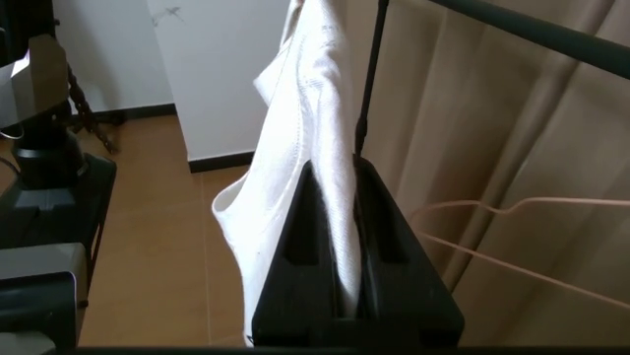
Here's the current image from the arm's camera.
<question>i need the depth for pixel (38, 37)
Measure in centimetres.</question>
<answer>The camera is separated from pixel (38, 37) by 37.1 centimetres.</answer>
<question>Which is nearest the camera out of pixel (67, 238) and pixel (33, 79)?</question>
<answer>Of the two, pixel (67, 238) and pixel (33, 79), the one nearest the camera is pixel (33, 79).</answer>
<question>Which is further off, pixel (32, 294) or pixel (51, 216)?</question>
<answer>Out of pixel (32, 294) and pixel (51, 216), the one further from the camera is pixel (51, 216).</answer>
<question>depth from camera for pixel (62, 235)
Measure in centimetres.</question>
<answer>The camera is separated from pixel (62, 235) by 43.9 centimetres.</answer>
